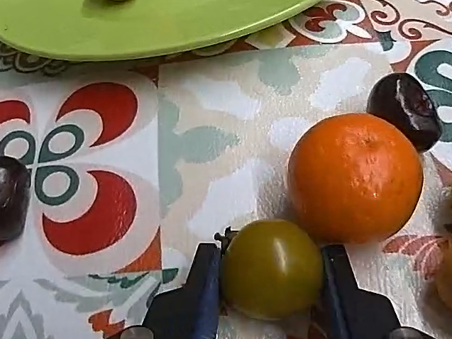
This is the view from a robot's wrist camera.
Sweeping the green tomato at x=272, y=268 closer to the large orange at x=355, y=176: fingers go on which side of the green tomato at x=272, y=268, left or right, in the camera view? Left
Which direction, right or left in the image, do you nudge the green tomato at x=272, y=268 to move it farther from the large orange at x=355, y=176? Left
